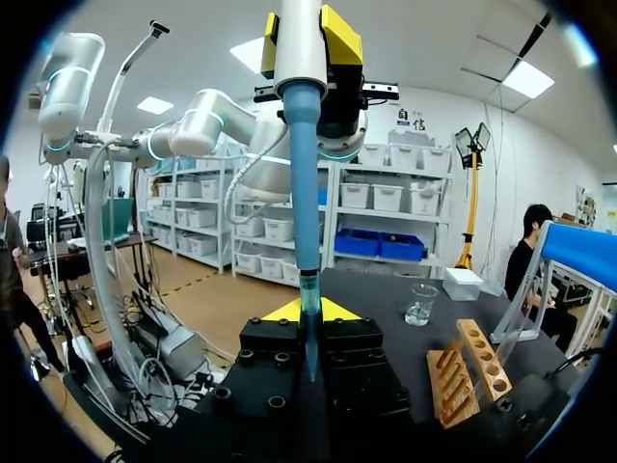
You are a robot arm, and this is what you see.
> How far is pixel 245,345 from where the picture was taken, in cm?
7.7 cm
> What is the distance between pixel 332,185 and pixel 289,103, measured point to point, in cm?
186.5 cm
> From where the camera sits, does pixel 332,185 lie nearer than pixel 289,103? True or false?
False
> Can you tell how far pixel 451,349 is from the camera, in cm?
20.9 cm
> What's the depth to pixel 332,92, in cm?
14.9 cm
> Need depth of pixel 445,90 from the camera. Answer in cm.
176.9 cm
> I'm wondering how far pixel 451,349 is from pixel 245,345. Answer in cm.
30.3 cm
